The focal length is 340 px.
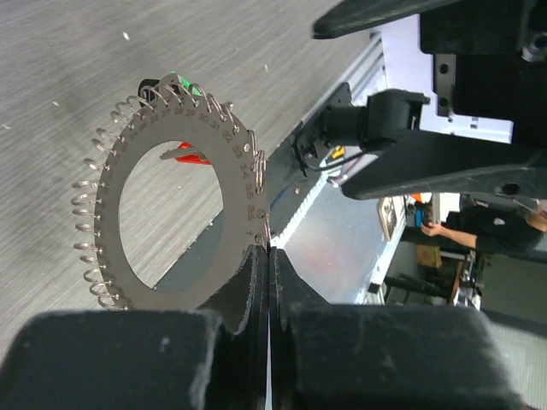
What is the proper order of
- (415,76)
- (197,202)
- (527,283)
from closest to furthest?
(197,202) → (415,76) → (527,283)

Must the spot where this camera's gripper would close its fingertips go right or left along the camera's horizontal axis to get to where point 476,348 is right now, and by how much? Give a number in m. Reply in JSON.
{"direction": "right", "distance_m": 0.022}

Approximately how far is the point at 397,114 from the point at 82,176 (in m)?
0.380

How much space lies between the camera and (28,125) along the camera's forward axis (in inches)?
8.55

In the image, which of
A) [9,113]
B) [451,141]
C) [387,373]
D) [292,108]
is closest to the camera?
[387,373]

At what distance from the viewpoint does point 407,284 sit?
11.307 ft

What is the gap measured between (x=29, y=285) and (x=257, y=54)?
12.70 inches

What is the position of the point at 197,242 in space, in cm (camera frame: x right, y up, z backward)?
(-8.1, -3.7, -35.0)

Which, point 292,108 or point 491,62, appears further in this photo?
point 292,108

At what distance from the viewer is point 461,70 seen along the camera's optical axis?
0.602 ft

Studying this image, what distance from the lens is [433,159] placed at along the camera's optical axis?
0.579ft

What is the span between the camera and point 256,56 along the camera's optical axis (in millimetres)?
392

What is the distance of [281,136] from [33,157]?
11.57 inches

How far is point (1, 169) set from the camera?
20.8cm

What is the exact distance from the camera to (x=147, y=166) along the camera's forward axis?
292mm

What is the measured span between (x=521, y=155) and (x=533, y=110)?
2.2 cm

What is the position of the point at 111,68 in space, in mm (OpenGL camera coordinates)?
(-125, 106, -256)

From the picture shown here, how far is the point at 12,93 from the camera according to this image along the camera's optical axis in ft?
0.684

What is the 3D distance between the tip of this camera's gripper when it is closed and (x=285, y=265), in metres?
0.040

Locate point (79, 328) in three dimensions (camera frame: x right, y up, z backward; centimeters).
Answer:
(-1.9, -1.2, -3.2)

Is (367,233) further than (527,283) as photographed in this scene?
No

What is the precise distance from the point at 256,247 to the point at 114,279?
0.115 meters

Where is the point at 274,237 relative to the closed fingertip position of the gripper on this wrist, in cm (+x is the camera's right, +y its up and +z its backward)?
(0.4, -2.5, -31.4)

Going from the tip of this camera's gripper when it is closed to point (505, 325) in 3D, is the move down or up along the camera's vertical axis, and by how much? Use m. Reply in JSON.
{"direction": "down", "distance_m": 1.298}

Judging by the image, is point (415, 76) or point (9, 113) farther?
point (415, 76)

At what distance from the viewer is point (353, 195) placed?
0.174 meters

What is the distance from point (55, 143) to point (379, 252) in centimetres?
78.6
